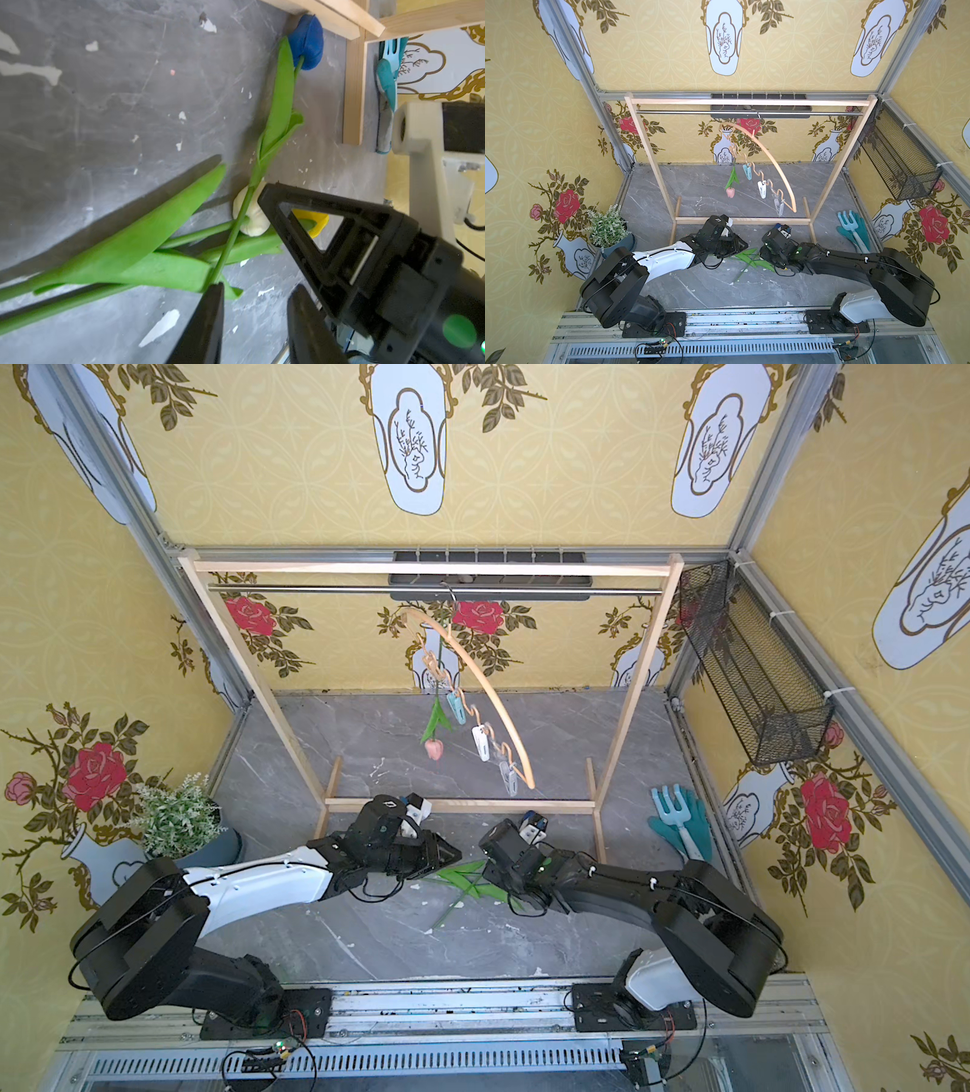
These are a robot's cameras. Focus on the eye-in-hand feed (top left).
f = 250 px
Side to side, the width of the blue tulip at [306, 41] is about 3.1 centimeters.
